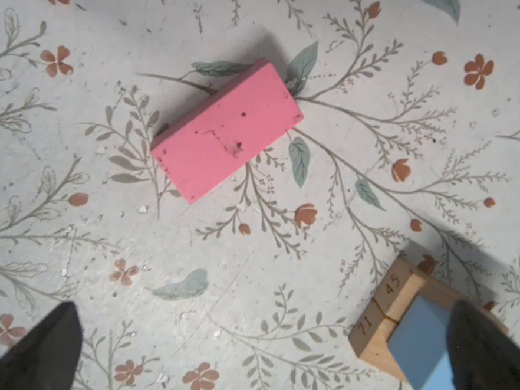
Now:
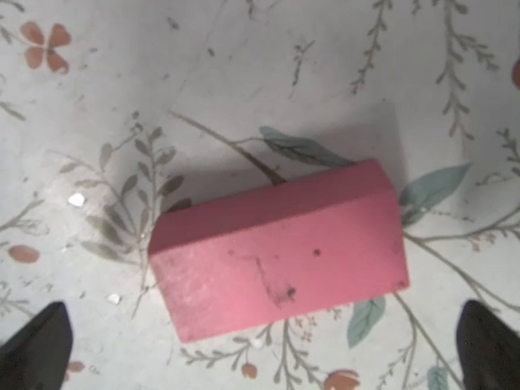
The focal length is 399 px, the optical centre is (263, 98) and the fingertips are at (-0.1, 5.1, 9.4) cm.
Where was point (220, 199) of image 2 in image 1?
[183, 115]
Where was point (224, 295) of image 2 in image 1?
[201, 162]
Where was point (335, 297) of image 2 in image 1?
[265, 139]
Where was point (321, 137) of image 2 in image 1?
[227, 57]
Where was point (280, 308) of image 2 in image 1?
[237, 158]
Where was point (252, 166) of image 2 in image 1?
[195, 89]
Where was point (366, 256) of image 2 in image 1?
[271, 106]
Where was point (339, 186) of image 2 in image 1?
[244, 76]
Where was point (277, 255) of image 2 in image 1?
[222, 124]
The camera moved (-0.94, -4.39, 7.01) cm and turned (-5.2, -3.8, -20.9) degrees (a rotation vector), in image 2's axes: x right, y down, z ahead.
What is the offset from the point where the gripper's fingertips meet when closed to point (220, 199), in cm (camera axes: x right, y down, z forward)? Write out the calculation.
Same point in image 1: (183, 115)
Lens distortion: small
With the camera's turn undone = (183, 115) rotated by (5.2, 3.8, 20.9) degrees = (215, 55)
Parallax in y = 55 - 199 = -144 px
Pixels from centre = 55 - 98 = -43 px
Depth = (focal length × move down - pixels from centre × move ahead) / parallax = (399 × (-4.39) - (-43) × 7.01) / (-144) = (-1751.61 - (-301.43)) / (-144) = -1450.18 / (-144) = 10.1 cm
Right of the camera ≈ -1.1 cm
Down from the camera ≈ 2.4 cm
Offset = (right, down, depth) - fingertips = (-1.1, 2.4, 10.1) - (-0.1, 5.1, 9.4) = (-1.0, -2.7, 0.7) cm
Between the fingers? no
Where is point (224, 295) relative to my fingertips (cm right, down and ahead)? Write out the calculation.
Same point in image 1: (201, 162)
Lens distortion: small
With the camera's turn undone = (201, 162) rotated by (5.2, 3.8, 20.9) degrees = (216, 105)
Parallax in y = 105 - 295 = -190 px
Pixels from centre = 105 - 98 = 7 px
Depth = (focal length × move down - pixels from centre × move ahead) / parallax = (399 × (-4.39) - 7 × 7.01) / (-190) = (-1751.61 - 49.07) / (-190) = -1800.68 / (-190) = 9.5 cm
Right of the camera ≈ -0.9 cm
Down from the camera ≈ 4.4 cm
Offset = (right, down, depth) - fingertips = (-0.9, 4.4, 9.5) - (-0.1, 5.1, 9.4) = (-0.8, -0.7, 0.1) cm
Between the fingers? yes
